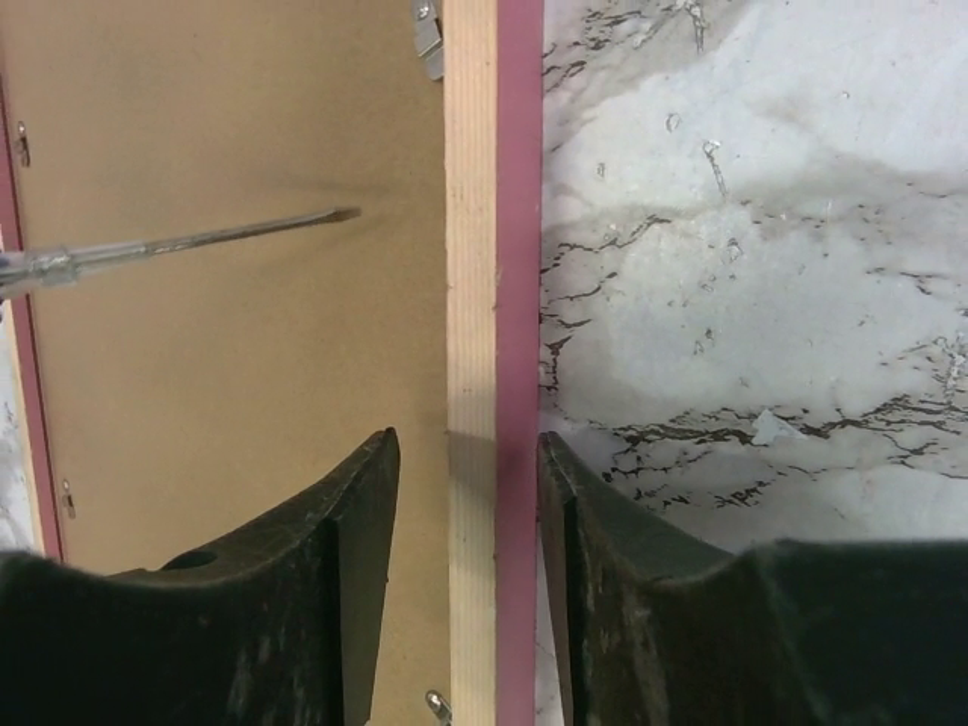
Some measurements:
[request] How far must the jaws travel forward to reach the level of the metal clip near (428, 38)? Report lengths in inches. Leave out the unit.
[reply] 3.1
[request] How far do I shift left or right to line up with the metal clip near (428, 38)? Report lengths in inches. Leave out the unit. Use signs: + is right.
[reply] -0.4
